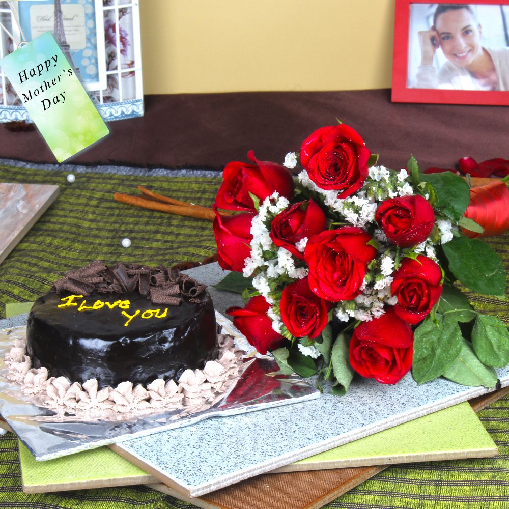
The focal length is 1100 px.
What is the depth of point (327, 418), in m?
0.90
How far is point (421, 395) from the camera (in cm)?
93.2
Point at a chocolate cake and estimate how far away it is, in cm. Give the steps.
Pixel: (122, 325)
Opposite edges: (26, 331), (214, 320)
Size in the image = √((214 - 26)² + (331 - 320)²) = 188 px
Actual size ≈ 16.1 cm
Depth = focal length × actual size / size in the image = 1100 × 16.1 / 188 = 94.2 cm
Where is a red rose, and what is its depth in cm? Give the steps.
Pixel: (252, 184)
Opposite edges: (218, 192), (290, 173)
Size in the image = √((290 - 218)² + (192 - 173)²) = 74 px
Actual size ≈ 6.4 cm
Depth = focal length × actual size / size in the image = 1100 × 6.4 / 74 = 95.1 cm
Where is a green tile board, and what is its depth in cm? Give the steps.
Pixel: (358, 452)
Opposite edges: (23, 477), (489, 437)
Size in the image = √((489 - 23)² + (477 - 437)²) = 468 px
Actual size ≈ 36.9 cm
Depth = focal length × actual size / size in the image = 1100 × 36.9 / 468 = 86.7 cm
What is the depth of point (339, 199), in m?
0.89
